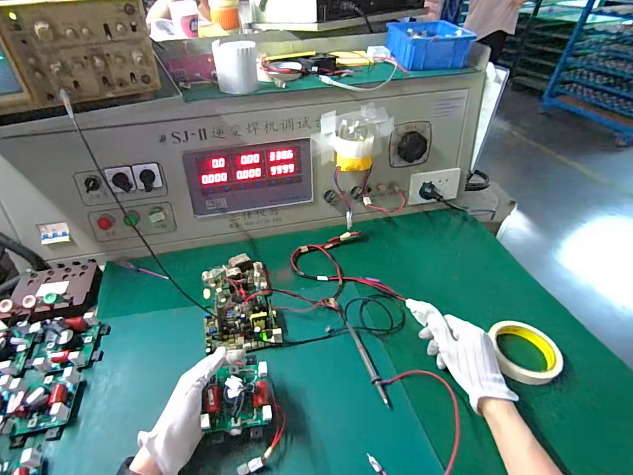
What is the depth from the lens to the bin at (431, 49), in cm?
72.7
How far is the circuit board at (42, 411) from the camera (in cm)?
47.0
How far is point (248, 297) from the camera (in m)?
0.57
